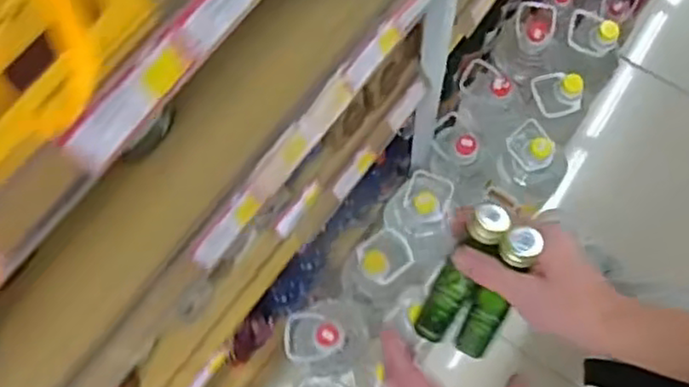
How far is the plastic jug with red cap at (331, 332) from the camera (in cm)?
141.1
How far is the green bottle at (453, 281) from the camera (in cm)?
58.1
